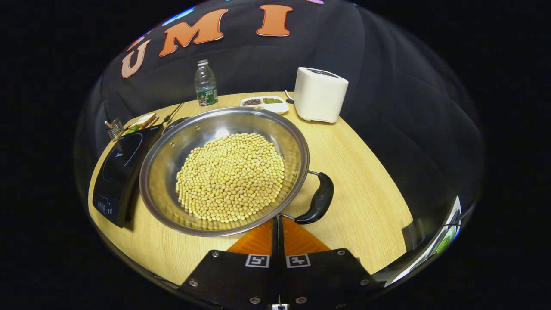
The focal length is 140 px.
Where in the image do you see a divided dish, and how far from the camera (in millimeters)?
(264, 102), 496 millimeters

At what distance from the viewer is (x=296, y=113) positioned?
46.2cm

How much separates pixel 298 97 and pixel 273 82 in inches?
13.06

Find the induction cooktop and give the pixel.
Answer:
(119, 172)

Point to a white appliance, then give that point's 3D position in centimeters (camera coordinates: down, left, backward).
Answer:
(321, 94), at (-19.9, -12.6, -32.9)

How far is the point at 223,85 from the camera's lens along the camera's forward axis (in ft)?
1.965

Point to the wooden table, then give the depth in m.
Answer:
(361, 202), 0.212 m

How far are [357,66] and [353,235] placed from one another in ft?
3.174

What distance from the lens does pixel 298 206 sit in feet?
0.698

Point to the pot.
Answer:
(224, 170)

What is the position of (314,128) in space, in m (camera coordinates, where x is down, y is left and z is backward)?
(-0.101, -0.117, -0.391)

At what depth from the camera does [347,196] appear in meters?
0.224

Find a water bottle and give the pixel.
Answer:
(205, 84)

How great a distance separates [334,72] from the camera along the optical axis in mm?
625

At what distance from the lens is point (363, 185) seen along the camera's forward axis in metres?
0.242

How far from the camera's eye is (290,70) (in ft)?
1.993

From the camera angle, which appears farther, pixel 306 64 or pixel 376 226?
pixel 306 64

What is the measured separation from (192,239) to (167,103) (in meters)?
0.818

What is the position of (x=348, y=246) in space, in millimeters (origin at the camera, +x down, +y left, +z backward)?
(156, -113, -151)

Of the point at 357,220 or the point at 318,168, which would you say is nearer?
the point at 357,220

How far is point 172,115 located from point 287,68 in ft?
2.078

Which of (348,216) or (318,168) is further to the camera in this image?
(318,168)

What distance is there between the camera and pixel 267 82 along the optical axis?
643mm
